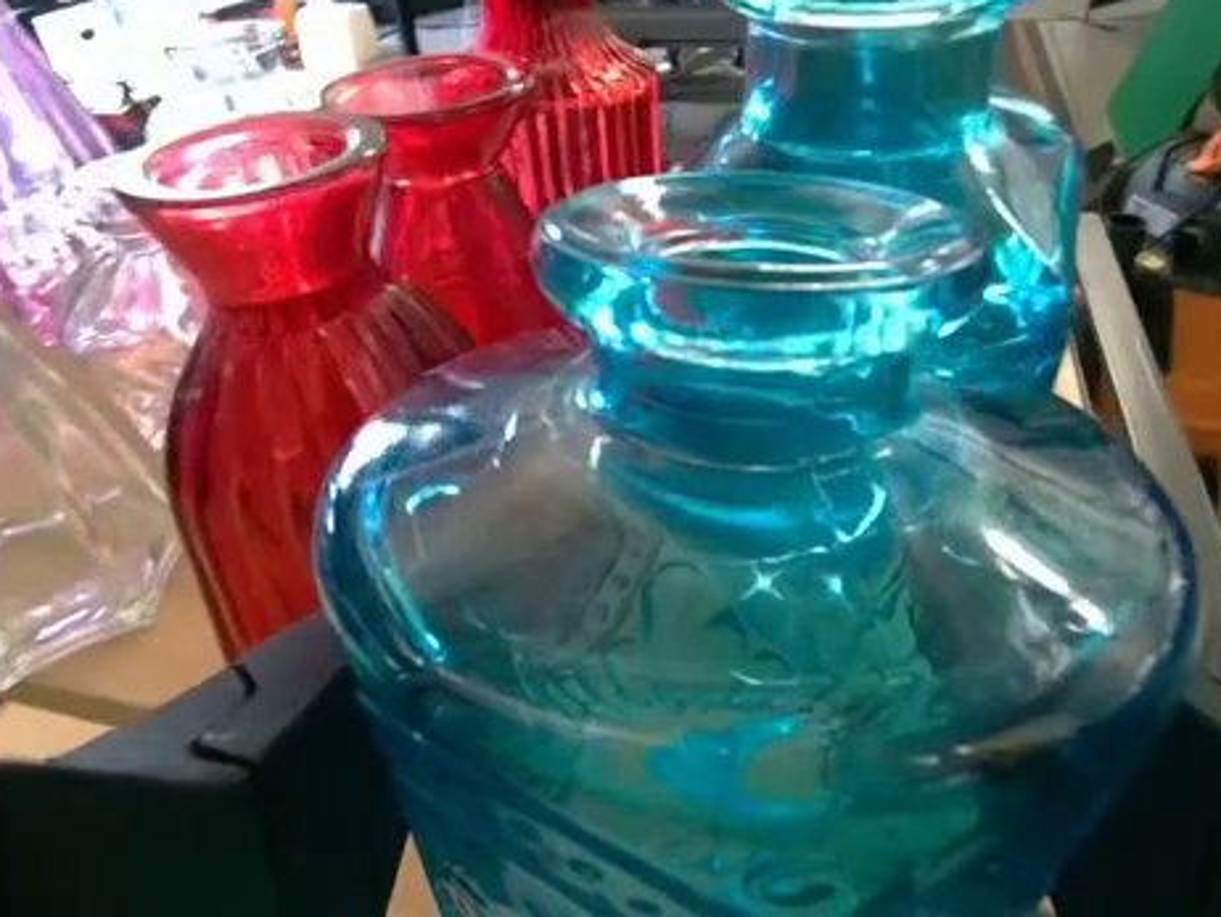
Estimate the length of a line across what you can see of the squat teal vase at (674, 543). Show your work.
True size ≈ 7.4 cm
Edges: (318, 543), (1185, 543)
Size in pixels = 1185 - 318 = 867 px
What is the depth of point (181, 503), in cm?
13.3
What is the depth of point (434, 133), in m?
0.16
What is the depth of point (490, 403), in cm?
8.5
